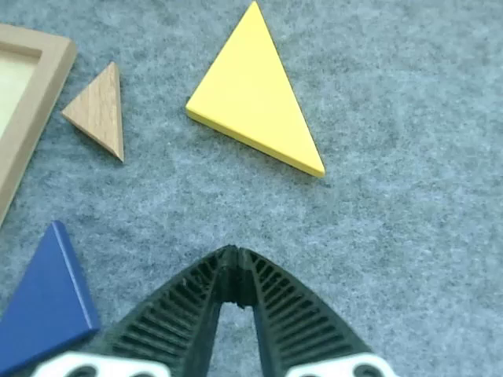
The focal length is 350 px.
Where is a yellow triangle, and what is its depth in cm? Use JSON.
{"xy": [244, 98], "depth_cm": 16.1}
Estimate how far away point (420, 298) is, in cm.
14.8
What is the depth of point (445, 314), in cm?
14.6
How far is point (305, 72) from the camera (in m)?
0.176
